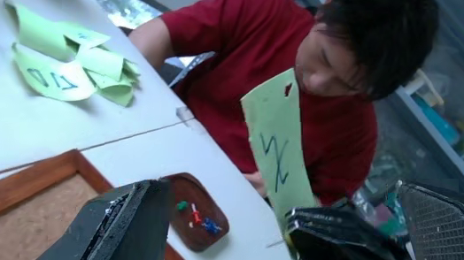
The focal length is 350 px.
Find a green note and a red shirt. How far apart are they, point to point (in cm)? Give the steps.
Green note: at (60, 80), depth ≈ 36.3 cm
Red shirt: at (255, 27), depth ≈ 75.3 cm
Offset in the image plane ≈ 30.1 cm
Depth offset = 75.3 - 36.3 = 39.0 cm
Total distance = √(offset in the image plane² + depth offset²) = √(30.1² + 39.0²) = 49.3 cm
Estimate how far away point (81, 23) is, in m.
0.50
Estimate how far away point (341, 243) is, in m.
0.14
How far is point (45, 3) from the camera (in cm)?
45.2
